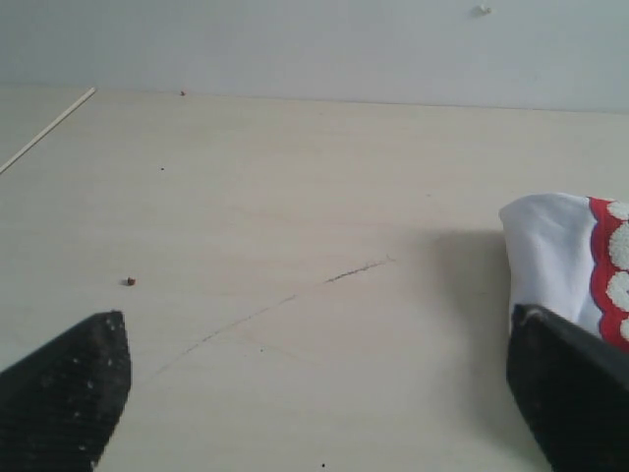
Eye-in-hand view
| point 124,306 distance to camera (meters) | 0.356 |
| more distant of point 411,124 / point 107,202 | point 411,124 |
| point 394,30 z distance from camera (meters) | 0.598 |
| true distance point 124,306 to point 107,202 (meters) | 0.144 |
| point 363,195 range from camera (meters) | 0.478 |
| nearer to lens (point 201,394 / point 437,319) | point 201,394 |
